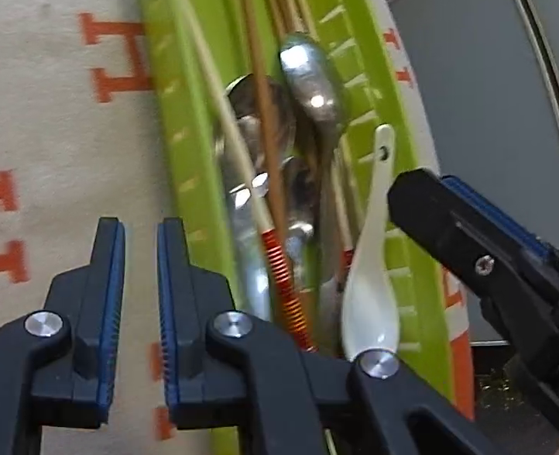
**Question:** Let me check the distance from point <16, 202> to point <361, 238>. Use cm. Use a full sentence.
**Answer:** Point <16, 202> and point <361, 238> are 15.7 cm apart.

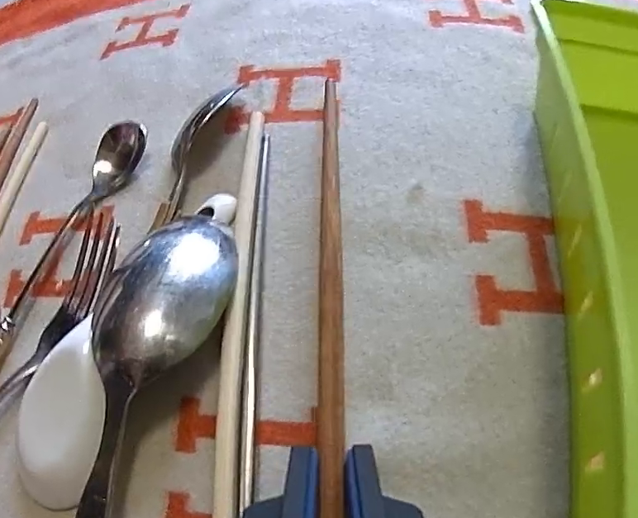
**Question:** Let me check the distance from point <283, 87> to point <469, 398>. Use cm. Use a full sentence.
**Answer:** Point <283, 87> and point <469, 398> are 14.6 cm apart.

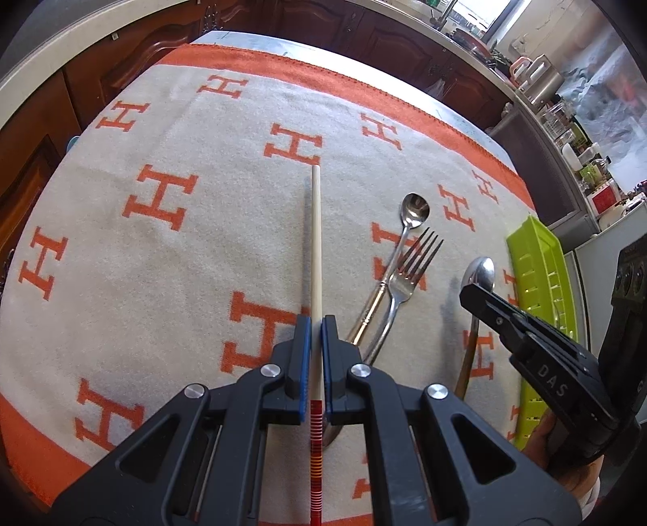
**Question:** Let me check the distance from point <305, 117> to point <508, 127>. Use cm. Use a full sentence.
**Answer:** Point <305, 117> and point <508, 127> are 107.0 cm apart.

